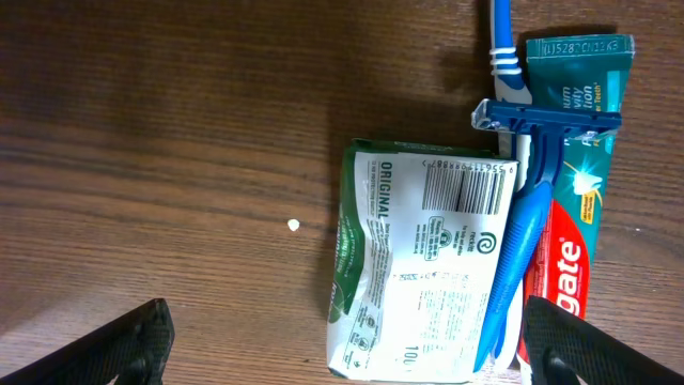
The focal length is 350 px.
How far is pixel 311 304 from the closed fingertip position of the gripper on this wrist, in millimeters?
62

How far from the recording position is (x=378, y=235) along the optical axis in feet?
0.373

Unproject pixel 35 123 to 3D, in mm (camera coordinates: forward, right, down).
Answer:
(136, -120, -27)

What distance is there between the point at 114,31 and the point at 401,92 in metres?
0.109

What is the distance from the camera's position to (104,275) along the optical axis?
6.00 inches

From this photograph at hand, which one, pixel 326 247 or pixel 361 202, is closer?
pixel 361 202

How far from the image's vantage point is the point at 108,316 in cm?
15.8

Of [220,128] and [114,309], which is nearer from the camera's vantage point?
[220,128]

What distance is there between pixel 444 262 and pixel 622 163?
8.7cm

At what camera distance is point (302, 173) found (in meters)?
0.139

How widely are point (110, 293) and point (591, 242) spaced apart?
7.80 inches

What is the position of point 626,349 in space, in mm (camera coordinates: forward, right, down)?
(66, 55, 30)

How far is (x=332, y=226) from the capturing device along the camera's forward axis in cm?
14.4

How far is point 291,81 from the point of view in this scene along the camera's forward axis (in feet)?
0.427

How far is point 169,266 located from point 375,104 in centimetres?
11.2

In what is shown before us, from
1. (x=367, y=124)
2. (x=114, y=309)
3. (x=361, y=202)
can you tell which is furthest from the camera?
(x=114, y=309)

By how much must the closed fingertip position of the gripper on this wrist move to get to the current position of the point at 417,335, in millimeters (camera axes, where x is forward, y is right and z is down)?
(28, 28, 16)

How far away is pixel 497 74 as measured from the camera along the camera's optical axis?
0.385 feet

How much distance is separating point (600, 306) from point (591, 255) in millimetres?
45

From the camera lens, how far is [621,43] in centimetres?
11.7

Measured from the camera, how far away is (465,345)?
12.6cm

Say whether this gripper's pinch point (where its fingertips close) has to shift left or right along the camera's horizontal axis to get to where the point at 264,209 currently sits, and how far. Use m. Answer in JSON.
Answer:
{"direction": "left", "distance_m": 0.030}

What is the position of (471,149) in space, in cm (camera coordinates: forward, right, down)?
(12.9, 4.9, -1.6)

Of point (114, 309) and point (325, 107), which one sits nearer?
point (325, 107)

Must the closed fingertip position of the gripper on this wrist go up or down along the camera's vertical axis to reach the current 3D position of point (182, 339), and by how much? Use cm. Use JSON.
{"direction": "down", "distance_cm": 3.4}

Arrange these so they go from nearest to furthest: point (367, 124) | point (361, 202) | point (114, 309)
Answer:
point (361, 202) → point (367, 124) → point (114, 309)

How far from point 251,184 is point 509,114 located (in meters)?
0.097
